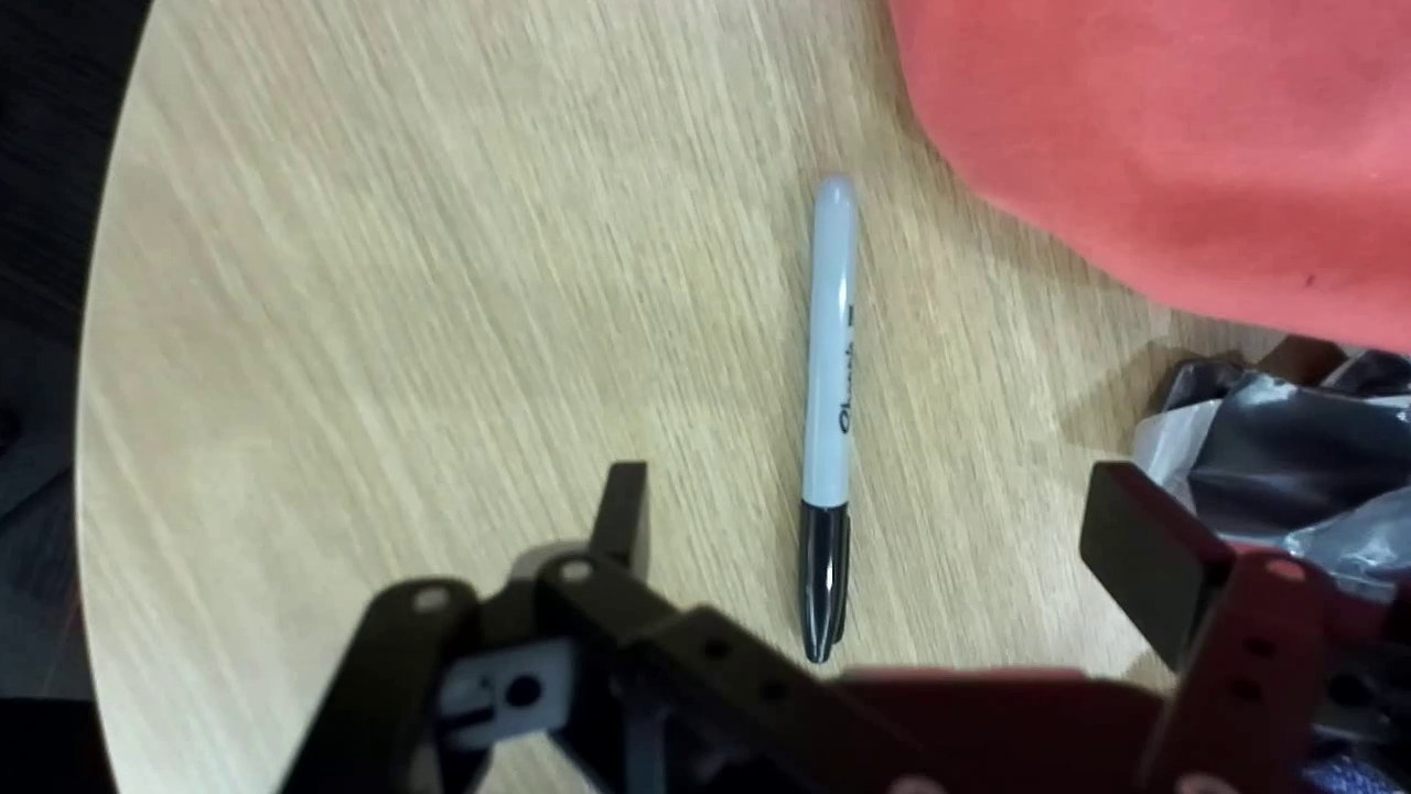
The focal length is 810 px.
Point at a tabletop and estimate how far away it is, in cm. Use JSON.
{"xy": [441, 332], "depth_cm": 20.6}
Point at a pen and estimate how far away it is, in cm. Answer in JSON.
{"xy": [830, 409], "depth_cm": 20.1}
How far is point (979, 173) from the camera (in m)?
0.184
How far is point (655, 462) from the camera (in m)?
0.214
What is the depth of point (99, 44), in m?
0.920
